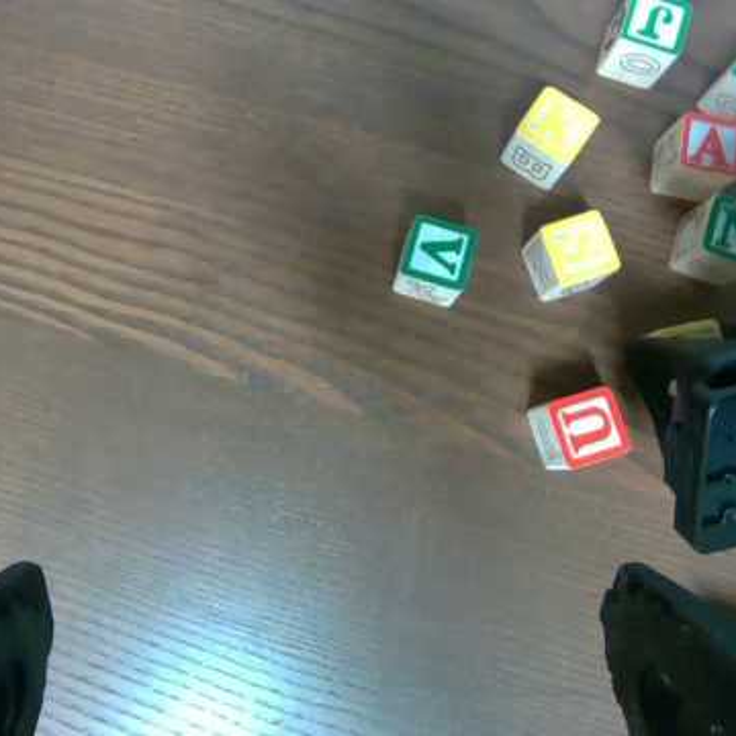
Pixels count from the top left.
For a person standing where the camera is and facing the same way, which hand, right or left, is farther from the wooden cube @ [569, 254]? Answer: Left.
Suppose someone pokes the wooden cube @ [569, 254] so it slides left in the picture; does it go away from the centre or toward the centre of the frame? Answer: Toward the centre.
